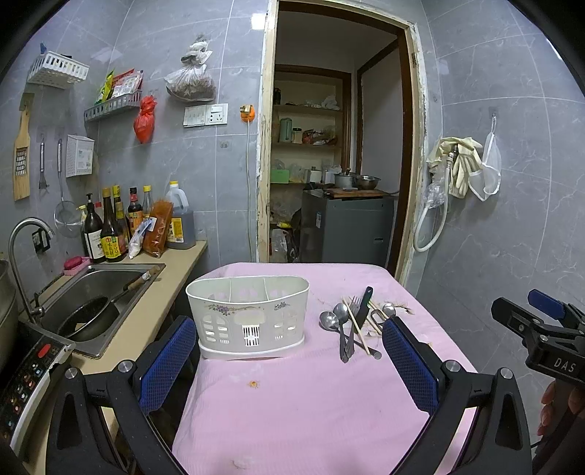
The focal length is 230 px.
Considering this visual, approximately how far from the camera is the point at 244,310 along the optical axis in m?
0.304

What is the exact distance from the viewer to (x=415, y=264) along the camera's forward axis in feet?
3.432

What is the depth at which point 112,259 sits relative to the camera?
0.635m

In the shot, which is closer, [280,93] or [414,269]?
[414,269]

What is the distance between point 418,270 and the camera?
1.060 m

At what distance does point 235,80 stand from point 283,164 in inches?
57.11

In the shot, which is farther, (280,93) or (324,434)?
(280,93)

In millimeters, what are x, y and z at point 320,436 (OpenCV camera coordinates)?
(40, 232, 215)

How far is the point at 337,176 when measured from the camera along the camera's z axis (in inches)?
61.23

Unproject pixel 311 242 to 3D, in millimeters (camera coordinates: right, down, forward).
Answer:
(161, -88, 1570)

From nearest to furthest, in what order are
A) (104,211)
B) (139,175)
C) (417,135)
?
1. (104,211)
2. (139,175)
3. (417,135)

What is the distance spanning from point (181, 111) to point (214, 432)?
0.962 m

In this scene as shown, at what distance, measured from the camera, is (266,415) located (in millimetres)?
247

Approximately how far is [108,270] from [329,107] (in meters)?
2.165

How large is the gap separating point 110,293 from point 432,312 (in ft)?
4.573

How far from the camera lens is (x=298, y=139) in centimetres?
196.6

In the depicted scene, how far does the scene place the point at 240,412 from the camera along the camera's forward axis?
249 millimetres
